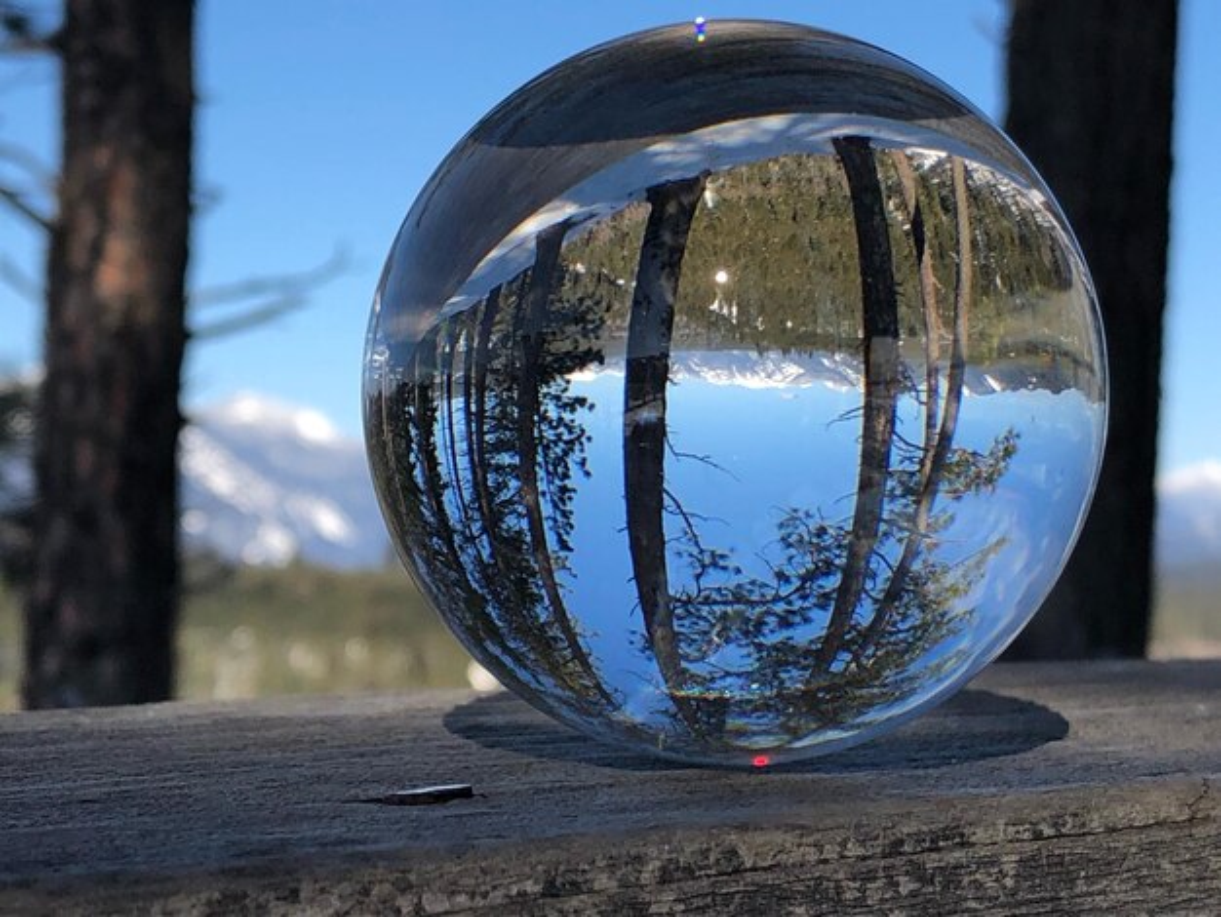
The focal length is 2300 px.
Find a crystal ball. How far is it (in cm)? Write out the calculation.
Position in the image: (732, 389)
Endpoints: (515, 687), (954, 96)
Size in pixels = √((954 - 515)² + (687 - 96)²) = 736 px
Physical size ≈ 7.9 cm
Distance from the camera = focal length · physical size / size in pixels = 2300 · 7.9 / 736 = 24.7 cm
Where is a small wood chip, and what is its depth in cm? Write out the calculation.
Position in the image: (424, 795)
Endpoints: (352, 800), (472, 791)
Size in pixels = √((472 - 352)² + (800 - 791)²) = 120 px
Physical size ≈ 1.3 cm
Distance from the camera = focal length · physical size / size in pixels = 2300 · 1.3 / 120 = 24.9 cm
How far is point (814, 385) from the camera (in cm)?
23.6
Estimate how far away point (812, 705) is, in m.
0.254
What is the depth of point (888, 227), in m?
0.242
